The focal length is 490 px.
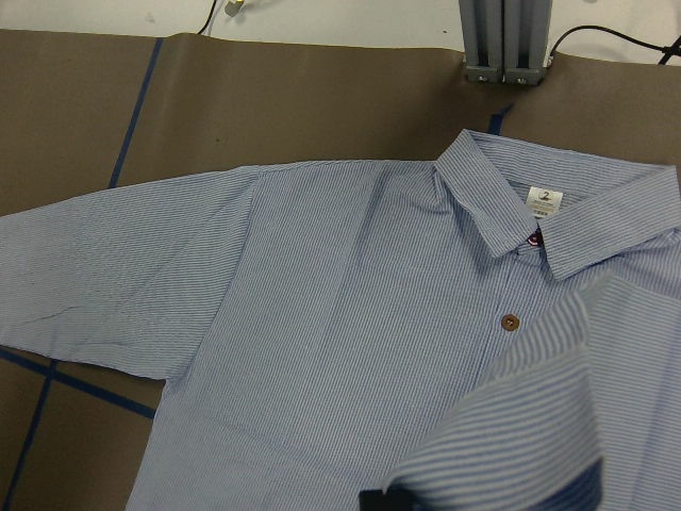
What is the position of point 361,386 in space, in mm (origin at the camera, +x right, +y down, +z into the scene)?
(16, 112, 415)

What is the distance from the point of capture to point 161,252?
0.513 m

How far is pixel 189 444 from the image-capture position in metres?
0.456

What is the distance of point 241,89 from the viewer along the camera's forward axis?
0.526 m

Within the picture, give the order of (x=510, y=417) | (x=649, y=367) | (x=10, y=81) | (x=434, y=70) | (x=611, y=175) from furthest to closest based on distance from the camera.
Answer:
(x=10, y=81) → (x=434, y=70) → (x=611, y=175) → (x=649, y=367) → (x=510, y=417)

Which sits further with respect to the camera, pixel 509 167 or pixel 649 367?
pixel 509 167

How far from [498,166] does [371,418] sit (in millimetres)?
237

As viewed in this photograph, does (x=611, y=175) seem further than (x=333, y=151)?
No

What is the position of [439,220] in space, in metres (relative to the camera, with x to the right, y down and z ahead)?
(0.085, -0.029, 0.427)

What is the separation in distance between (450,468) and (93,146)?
1.852ft

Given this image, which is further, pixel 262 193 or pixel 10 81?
pixel 10 81

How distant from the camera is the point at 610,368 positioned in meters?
0.344

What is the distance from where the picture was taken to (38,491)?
49.9 centimetres

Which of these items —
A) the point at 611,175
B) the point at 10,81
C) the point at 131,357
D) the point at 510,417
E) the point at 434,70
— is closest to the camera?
the point at 510,417

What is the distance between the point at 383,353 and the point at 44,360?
37.9 cm

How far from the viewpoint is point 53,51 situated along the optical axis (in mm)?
633

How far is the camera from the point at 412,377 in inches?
15.95

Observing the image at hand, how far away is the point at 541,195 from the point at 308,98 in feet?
0.801

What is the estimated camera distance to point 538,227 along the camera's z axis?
40.0 centimetres

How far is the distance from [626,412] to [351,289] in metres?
0.227

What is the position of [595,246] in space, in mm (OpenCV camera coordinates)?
(195, -6, 378)

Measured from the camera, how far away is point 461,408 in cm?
17.7

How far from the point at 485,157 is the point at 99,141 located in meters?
0.438
